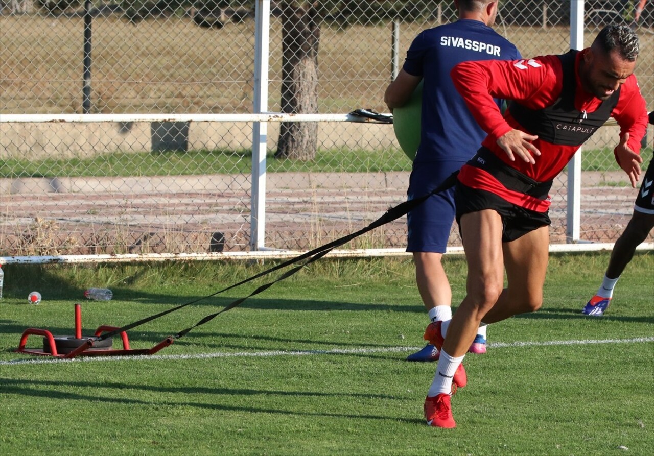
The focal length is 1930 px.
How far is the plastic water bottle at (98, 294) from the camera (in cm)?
1640.6
